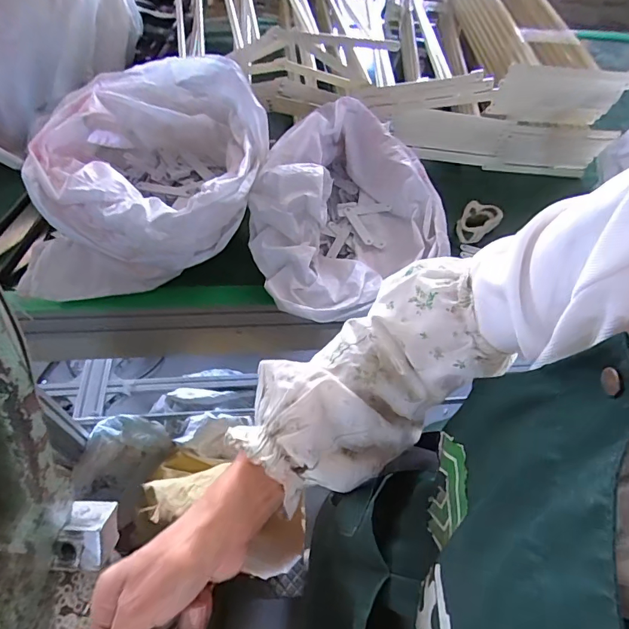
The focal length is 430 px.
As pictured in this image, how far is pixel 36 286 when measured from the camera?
0.628 meters

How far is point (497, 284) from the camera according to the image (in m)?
0.261

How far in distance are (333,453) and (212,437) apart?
1005 millimetres

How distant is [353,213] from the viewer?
0.757 meters

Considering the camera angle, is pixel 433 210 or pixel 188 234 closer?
pixel 188 234

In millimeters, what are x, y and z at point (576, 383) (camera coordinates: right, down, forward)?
(125, 33, 204)

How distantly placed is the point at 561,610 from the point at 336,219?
680 millimetres

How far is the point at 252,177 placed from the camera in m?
0.643

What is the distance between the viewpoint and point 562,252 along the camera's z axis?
225 millimetres

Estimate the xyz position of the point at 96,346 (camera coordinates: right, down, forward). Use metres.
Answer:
(-0.402, 0.059, 0.789)

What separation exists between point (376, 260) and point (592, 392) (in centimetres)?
54.3

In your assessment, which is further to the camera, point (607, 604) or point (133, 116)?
point (133, 116)

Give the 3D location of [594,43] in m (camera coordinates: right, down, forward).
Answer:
(0.857, -0.827, 1.308)

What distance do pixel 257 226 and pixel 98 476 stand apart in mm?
971

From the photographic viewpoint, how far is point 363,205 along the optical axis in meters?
0.776

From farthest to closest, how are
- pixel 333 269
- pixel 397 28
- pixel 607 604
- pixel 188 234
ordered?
pixel 397 28, pixel 333 269, pixel 188 234, pixel 607 604

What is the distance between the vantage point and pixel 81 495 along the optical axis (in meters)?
1.178

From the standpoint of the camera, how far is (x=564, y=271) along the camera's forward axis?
22.7 cm

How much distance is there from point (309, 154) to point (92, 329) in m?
0.456

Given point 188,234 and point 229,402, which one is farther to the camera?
point 229,402

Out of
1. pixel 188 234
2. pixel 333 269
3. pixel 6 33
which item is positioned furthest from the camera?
pixel 6 33

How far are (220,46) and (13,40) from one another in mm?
657

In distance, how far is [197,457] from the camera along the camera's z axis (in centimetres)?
125.7
